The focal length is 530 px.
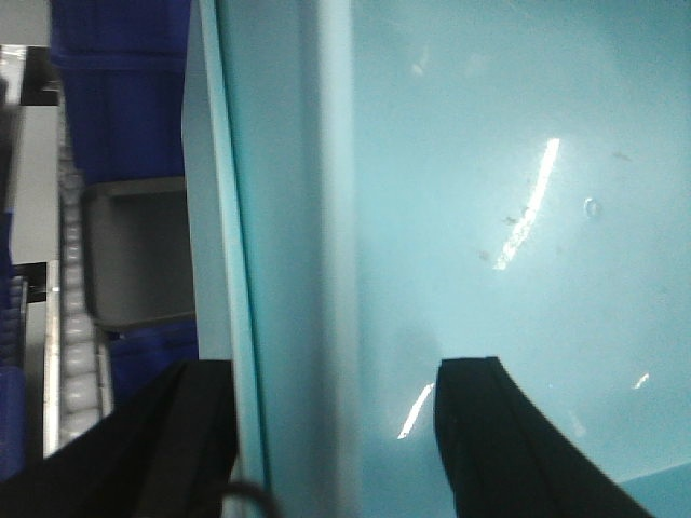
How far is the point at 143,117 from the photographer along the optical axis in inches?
23.88

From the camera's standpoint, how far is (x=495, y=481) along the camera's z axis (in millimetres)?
74

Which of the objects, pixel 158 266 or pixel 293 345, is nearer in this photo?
pixel 293 345

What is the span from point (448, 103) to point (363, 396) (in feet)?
0.34

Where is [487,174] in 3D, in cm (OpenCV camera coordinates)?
(5.4, -2.2, 18.7)

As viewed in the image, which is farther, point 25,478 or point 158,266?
point 158,266

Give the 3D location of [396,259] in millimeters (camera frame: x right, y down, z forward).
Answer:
(21, 8, 175)

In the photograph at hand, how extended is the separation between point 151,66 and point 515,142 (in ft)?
1.59

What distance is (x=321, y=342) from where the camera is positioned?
0.09 m

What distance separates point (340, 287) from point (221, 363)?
0.03m

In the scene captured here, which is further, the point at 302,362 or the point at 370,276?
the point at 370,276

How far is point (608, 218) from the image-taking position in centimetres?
22.1

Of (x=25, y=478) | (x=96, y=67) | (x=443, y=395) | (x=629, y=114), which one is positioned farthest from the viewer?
(x=96, y=67)

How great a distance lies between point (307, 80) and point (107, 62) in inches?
21.48

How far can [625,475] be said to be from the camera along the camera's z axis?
0.22 meters

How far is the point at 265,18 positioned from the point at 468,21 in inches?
4.33

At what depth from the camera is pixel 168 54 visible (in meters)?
0.58

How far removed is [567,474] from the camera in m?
0.07

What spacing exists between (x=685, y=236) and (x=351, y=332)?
21.8 centimetres

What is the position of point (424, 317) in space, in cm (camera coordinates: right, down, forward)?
(3.1, 2.7, 17.8)

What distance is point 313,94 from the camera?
0.292 ft

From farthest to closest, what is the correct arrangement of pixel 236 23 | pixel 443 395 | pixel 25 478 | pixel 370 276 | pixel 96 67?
pixel 96 67 > pixel 370 276 > pixel 236 23 > pixel 443 395 > pixel 25 478

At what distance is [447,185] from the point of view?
0.593 feet
